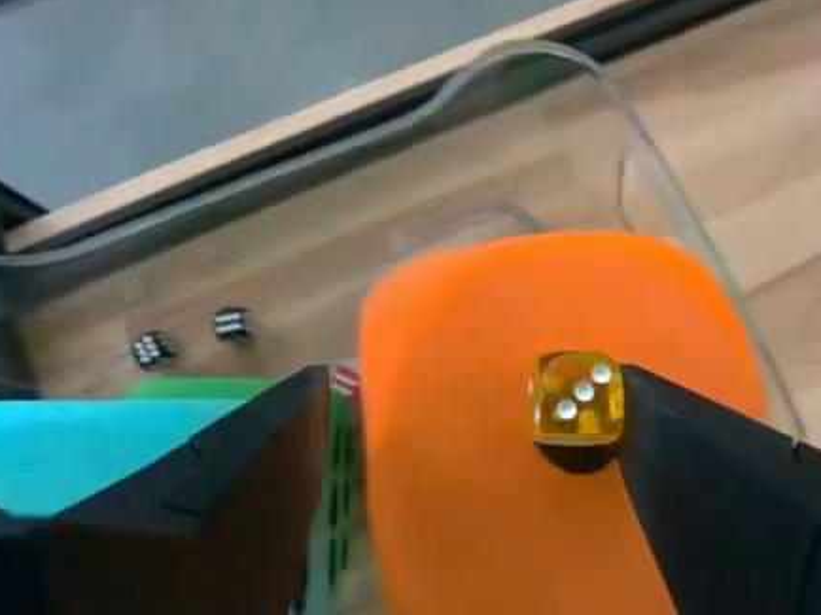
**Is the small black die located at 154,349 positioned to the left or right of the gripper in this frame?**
Left.

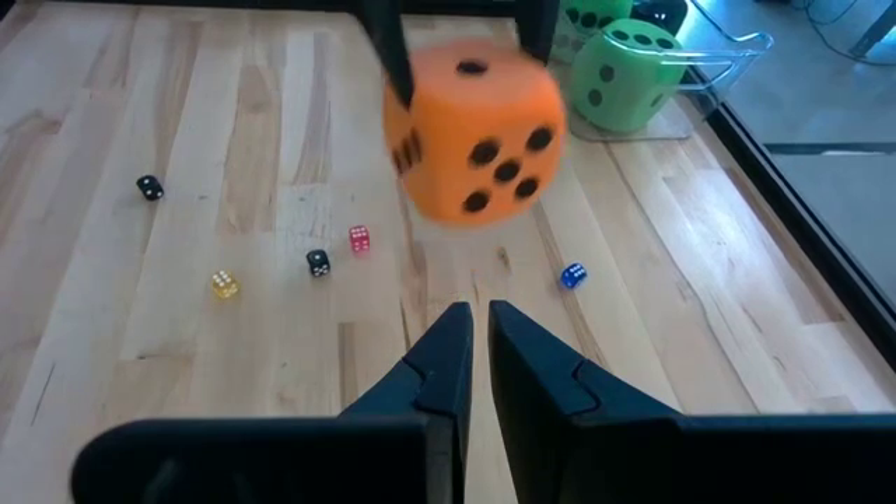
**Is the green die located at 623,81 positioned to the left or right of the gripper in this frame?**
Right.

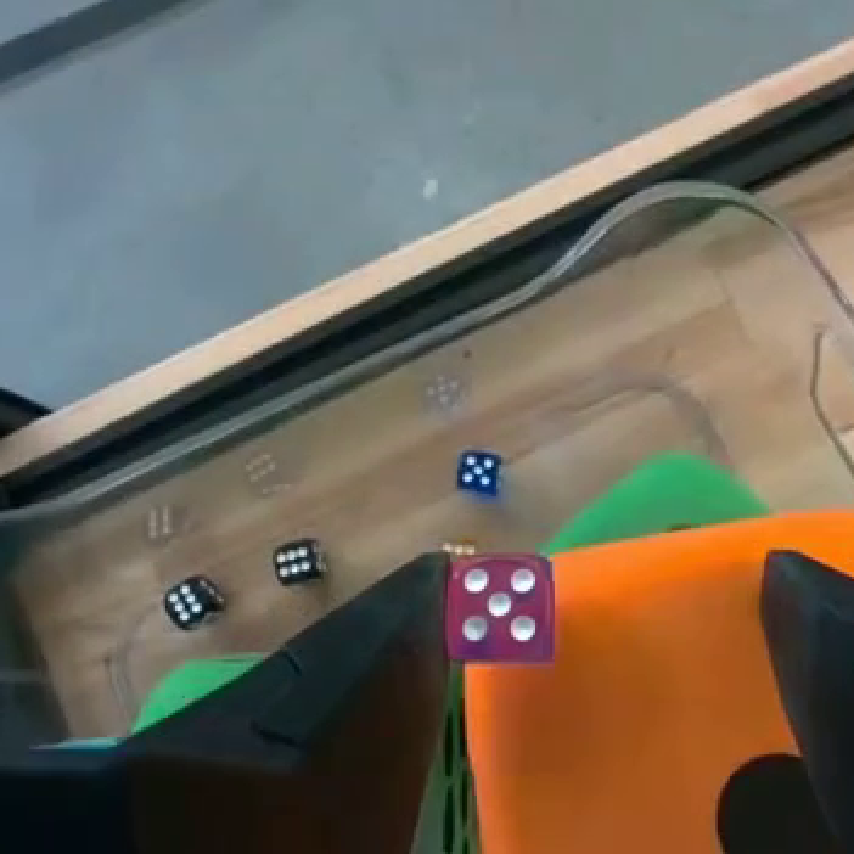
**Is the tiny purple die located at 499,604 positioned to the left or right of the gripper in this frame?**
Left.

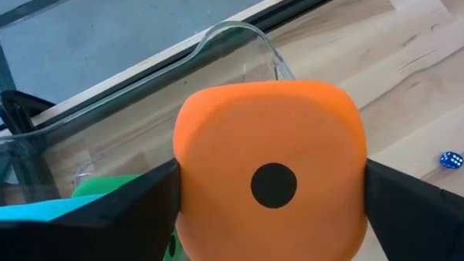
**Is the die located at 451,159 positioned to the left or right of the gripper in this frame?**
Right.

